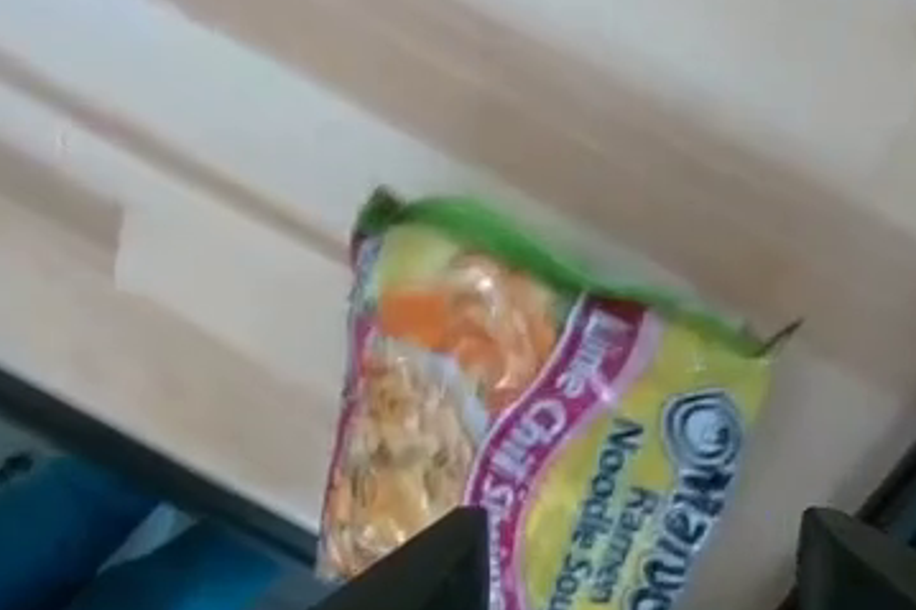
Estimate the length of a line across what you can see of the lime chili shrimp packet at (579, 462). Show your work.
Real size ≈ 10.1 cm
Opposite edges: (348, 367), (718, 520)
Apparent size = √((718 - 348)² + (520 - 367)²) = 400 px
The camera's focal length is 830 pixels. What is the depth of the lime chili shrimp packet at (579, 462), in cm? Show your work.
Distance = focal length · real size / apparent size = 830 · 10.1 / 400 = 21.0 cm
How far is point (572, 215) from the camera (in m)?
0.218
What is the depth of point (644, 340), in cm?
19.3
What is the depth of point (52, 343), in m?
0.271
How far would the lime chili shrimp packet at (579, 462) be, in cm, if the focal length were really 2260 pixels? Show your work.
Distance = focal length · real size / apparent size = 2260 · 10.1 / 400 = 57.1 cm
